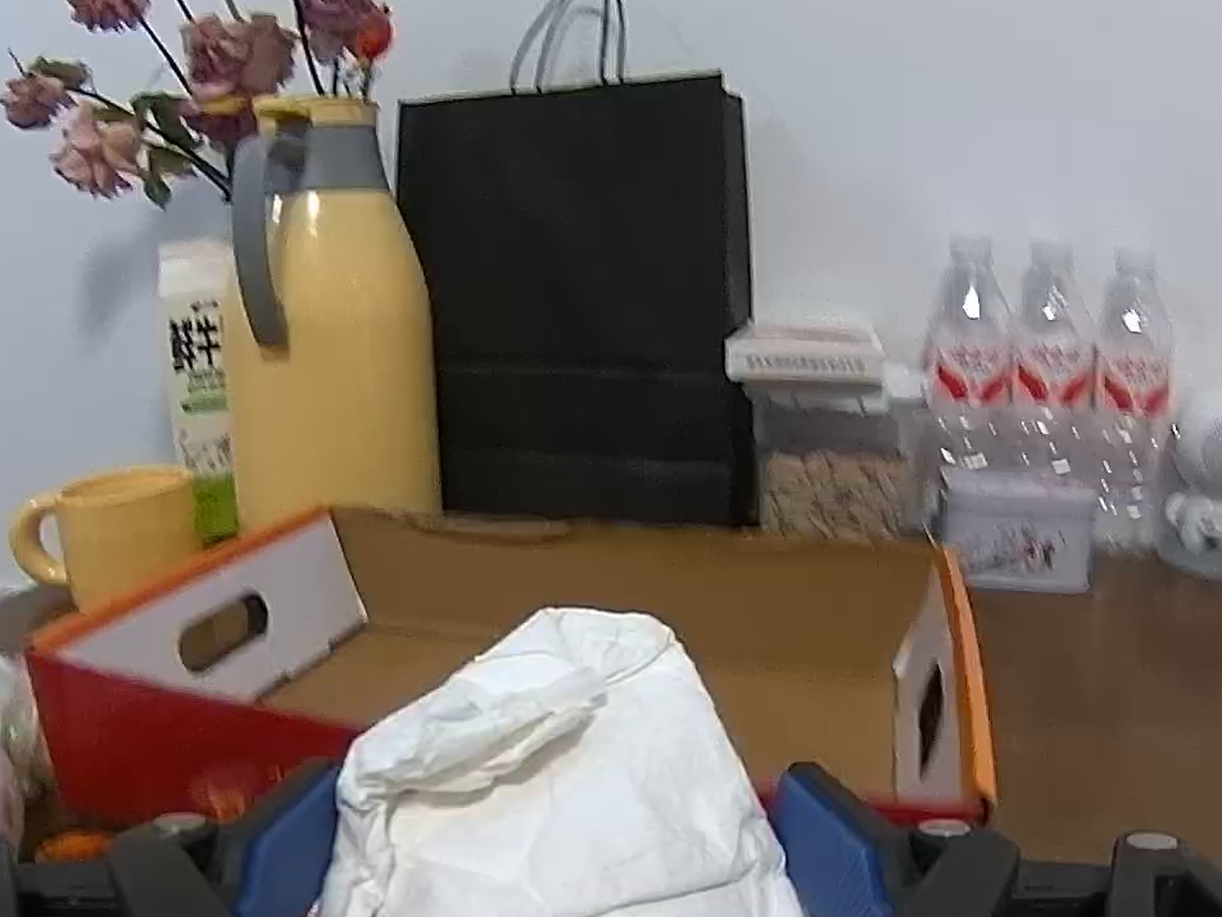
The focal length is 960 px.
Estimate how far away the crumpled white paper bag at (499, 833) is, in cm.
13.2
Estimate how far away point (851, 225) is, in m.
0.672
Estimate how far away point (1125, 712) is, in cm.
40.2
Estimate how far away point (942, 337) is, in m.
0.642
